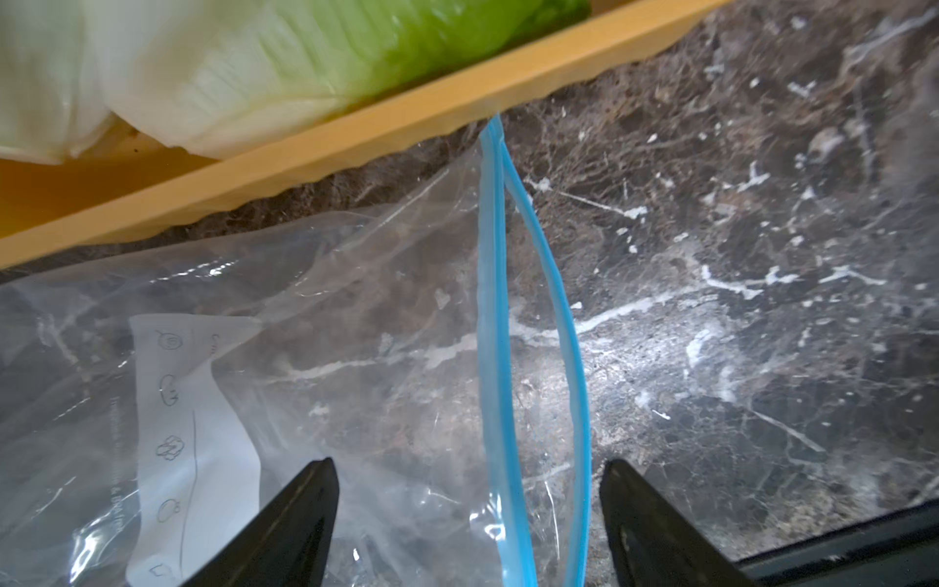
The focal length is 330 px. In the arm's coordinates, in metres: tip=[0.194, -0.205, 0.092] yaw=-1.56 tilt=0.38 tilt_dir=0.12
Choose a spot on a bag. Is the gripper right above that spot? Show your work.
Bag: at (334, 365)
Spot straight below the gripper: (472, 376)
Offset right in the picture ≈ -0.077 m
Offset up in the picture ≈ 0.006 m
Picture right, in the arm's axes = (cos(yaw), sin(yaw)) = (cos(-1.56), sin(-1.56)) = (0.011, -1.000)
Picture up, in the arm's axes = (-sin(yaw), cos(yaw)) = (1.000, 0.011)
Move = offset right × picture right + offset up × picture up = -0.077 × (0.011, -1.000) + 0.006 × (1.000, 0.011) = (0.005, 0.077) m
Target = tip + move = (0.194, -0.205) + (0.005, 0.077) = (0.199, -0.128) m
Distance to move = √(0.005² + 0.077²) = 0.077 m
Lined up (within 0.02 m)? 0.077 ≥ 0.02, so no
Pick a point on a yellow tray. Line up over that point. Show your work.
Yellow tray: at (122, 202)
Spot straight below the gripper: (472, 376)
Offset right in the picture ≈ -0.109 m
Offset up in the picture ≈ 0.077 m
Picture right, in the arm's axes = (cos(yaw), sin(yaw)) = (cos(-1.56), sin(-1.56)) = (0.011, -1.000)
Picture up, in the arm's axes = (-sin(yaw), cos(yaw)) = (1.000, 0.011)
Move = offset right × picture right + offset up × picture up = -0.109 × (0.011, -1.000) + 0.077 × (1.000, 0.011) = (0.076, 0.110) m
Target = tip + move = (0.194, -0.205) + (0.076, 0.110) = (0.270, -0.095) m
Distance to move = √(0.076² + 0.110²) = 0.134 m
Lined up before the move (within 0.02 m)? 0.134 ≥ 0.02, so no
